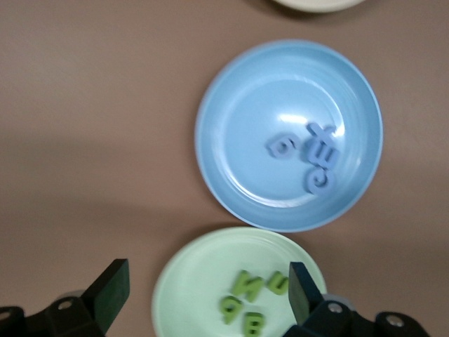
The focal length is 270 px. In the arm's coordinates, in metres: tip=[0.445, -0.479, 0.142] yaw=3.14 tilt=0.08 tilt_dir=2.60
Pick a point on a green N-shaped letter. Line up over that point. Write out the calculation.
Green N-shaped letter: pixel (248, 286)
Where the gripper would land: (208, 208)
Error right in the picture ~ 0.044 m
Error up in the picture ~ -0.093 m
Picture right, in the arm's axes = (cos(yaw), sin(yaw)) = (cos(3.14), sin(3.14)) = (-1.000, 0.002)
Picture up, in the arm's axes = (-sin(yaw), cos(yaw)) = (-0.002, -1.000)
Move = error right * picture right + error up * picture up = 0.044 * (-1.000, 0.002) + (-0.093) * (-0.002, -1.000) = (-0.044, 0.093) m
Goal = tip + move = (0.445, -0.479) + (-0.044, 0.093) = (0.401, -0.386) m
Distance to move = sqrt((-0.044)**2 + 0.093**2) = 0.103 m
Lined up before the move (within 0.02 m)? 0.103 >= 0.02, so no
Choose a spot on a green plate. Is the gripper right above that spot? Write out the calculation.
Green plate: pixel (198, 277)
Where the gripper would land: (208, 208)
Error right in the picture ~ -0.014 m
Error up in the picture ~ -0.082 m
Picture right, in the arm's axes = (cos(yaw), sin(yaw)) = (cos(3.14), sin(3.14)) = (-1.000, 0.002)
Picture up, in the arm's axes = (-sin(yaw), cos(yaw)) = (-0.002, -1.000)
Move = error right * picture right + error up * picture up = -0.014 * (-1.000, 0.002) + (-0.082) * (-0.002, -1.000) = (0.014, 0.082) m
Goal = tip + move = (0.445, -0.479) + (0.014, 0.082) = (0.459, -0.397) m
Distance to move = sqrt(0.014**2 + 0.082**2) = 0.083 m
Lined up (within 0.02 m)? 0.083 >= 0.02, so no
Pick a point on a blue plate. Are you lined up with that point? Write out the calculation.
Blue plate: pixel (289, 133)
Where the gripper would land: (208, 208)
Error right in the picture ~ 0.093 m
Error up in the picture ~ 0.084 m
Picture right, in the arm's axes = (cos(yaw), sin(yaw)) = (cos(3.14), sin(3.14)) = (-1.000, 0.002)
Picture up, in the arm's axes = (-sin(yaw), cos(yaw)) = (-0.002, -1.000)
Move = error right * picture right + error up * picture up = 0.093 * (-1.000, 0.002) + 0.084 * (-0.002, -1.000) = (-0.093, -0.084) m
Goal = tip + move = (0.445, -0.479) + (-0.093, -0.084) = (0.352, -0.563) m
Distance to move = sqrt((-0.093)**2 + (-0.084)**2) = 0.125 m
Lined up (within 0.02 m)? 0.125 >= 0.02, so no
